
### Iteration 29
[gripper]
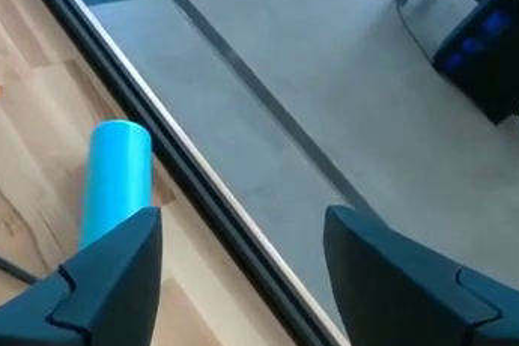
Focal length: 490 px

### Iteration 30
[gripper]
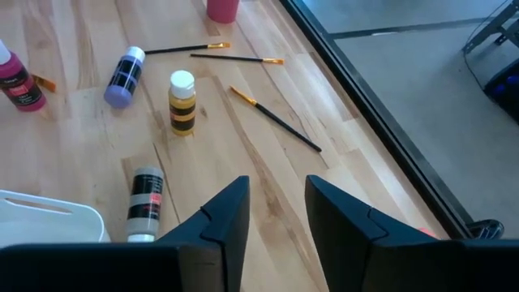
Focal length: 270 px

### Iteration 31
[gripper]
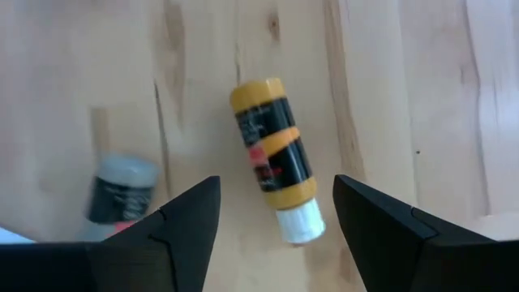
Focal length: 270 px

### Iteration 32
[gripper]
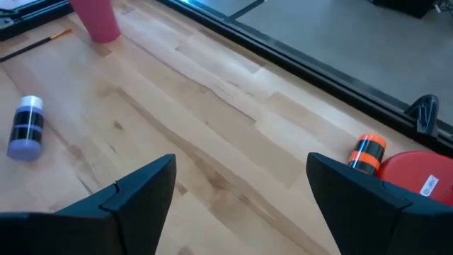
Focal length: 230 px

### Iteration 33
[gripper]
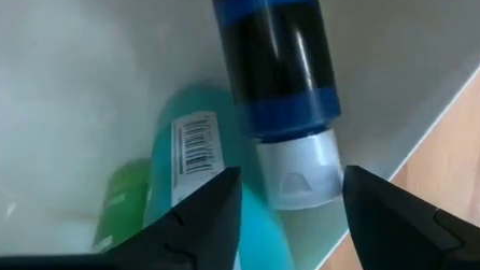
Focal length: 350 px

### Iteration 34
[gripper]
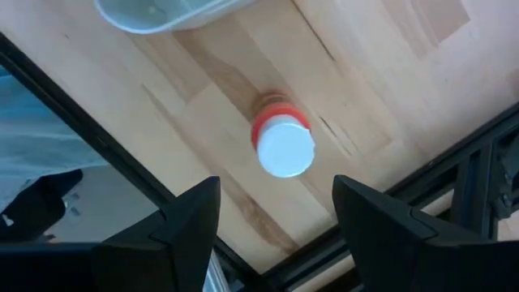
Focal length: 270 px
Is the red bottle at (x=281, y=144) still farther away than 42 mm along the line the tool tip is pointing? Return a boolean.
false
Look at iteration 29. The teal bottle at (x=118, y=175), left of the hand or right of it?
left
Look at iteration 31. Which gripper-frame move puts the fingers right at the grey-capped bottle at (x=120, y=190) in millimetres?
left 86 mm, down 18 mm, forward 29 mm
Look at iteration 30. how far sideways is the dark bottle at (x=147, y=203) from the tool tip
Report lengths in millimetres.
left 133 mm
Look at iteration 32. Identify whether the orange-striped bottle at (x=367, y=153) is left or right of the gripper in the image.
right
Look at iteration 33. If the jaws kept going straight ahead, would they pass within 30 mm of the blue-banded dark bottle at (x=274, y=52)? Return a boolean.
false
